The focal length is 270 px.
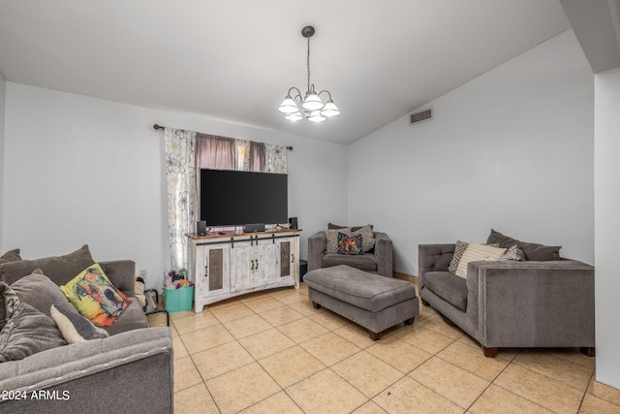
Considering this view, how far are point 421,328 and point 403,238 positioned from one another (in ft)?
5.83

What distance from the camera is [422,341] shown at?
2.36m

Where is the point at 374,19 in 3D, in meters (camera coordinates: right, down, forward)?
(0.55, -1.58, 2.26)

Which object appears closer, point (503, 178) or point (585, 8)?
point (585, 8)

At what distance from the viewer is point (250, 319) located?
284 cm

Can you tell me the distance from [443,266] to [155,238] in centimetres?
346

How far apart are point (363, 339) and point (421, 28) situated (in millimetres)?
2844

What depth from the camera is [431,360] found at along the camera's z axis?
2.07 m

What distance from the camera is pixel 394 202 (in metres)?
4.33

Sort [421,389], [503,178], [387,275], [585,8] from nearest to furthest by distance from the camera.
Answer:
[585,8]
[421,389]
[503,178]
[387,275]

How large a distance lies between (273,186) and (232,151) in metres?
0.76

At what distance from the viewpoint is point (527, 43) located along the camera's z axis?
8.99 feet

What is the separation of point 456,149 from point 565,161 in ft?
3.67

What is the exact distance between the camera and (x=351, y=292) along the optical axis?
248 cm

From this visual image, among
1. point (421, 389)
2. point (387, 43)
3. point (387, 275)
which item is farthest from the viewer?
point (387, 275)

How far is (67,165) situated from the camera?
2.78 meters

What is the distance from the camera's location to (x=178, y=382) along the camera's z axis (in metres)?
1.81

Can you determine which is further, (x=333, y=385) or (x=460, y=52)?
(x=460, y=52)

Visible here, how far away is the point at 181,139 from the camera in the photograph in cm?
338

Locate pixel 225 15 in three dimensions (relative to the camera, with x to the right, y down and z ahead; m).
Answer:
(-0.65, -1.48, 2.06)

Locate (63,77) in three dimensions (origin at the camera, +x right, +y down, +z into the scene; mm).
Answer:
(-2334, -1229, 2529)

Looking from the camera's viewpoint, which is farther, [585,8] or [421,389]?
[421,389]

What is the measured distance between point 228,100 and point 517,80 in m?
3.30
